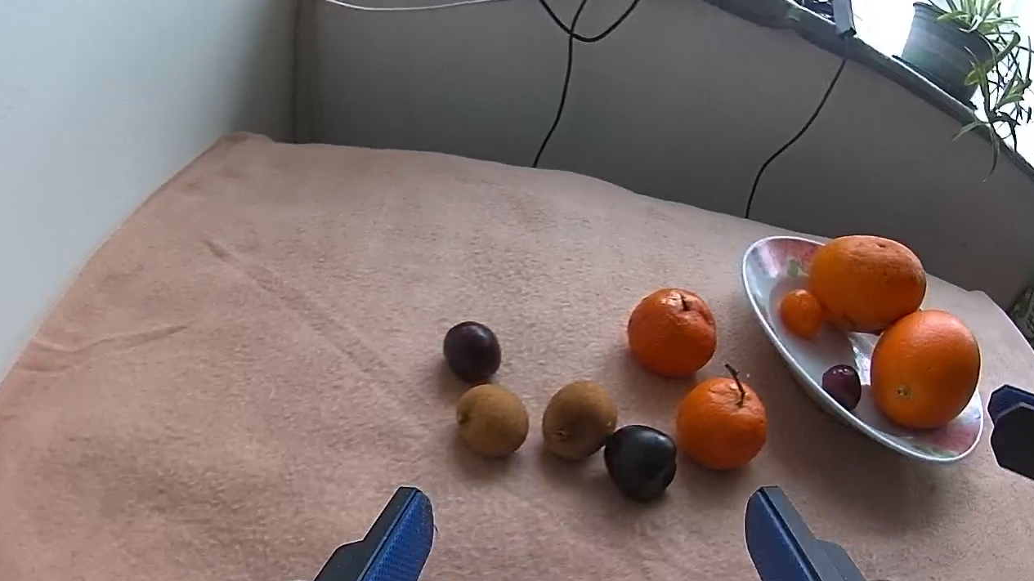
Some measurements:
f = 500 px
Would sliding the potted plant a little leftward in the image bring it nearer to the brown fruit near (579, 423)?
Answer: yes
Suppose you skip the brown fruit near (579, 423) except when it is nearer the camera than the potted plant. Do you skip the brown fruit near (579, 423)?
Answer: no
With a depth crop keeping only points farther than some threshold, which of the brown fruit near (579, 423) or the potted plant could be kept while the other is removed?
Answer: the potted plant
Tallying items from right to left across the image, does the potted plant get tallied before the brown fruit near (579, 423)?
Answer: yes
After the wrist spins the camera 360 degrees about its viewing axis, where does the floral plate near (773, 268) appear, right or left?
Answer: right
